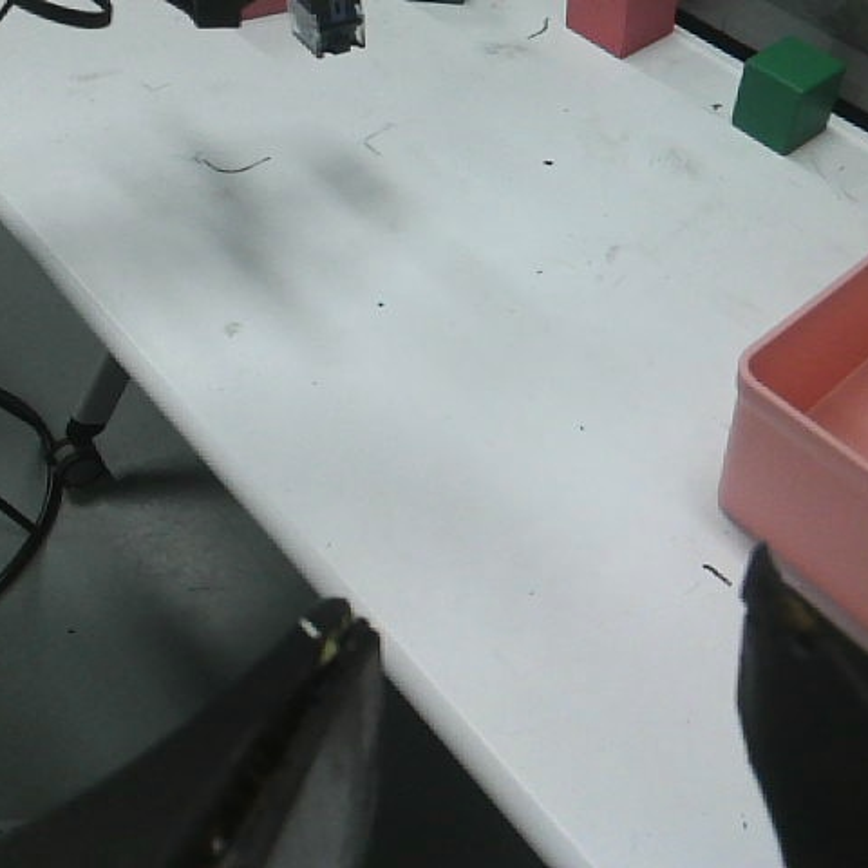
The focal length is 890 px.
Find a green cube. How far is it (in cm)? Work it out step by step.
Location: (789, 85)
Edge pixels: (744, 74), (828, 116)
Apparent size = √((828 - 744)² + (116 - 74)²) = 94 px
Actual size ≈ 6.5 cm
Depth = focal length · actual size / apparent size = 890 · 6.5 / 94 = 61.5 cm
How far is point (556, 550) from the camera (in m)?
0.420
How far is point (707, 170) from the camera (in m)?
0.593
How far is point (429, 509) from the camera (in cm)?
42.9
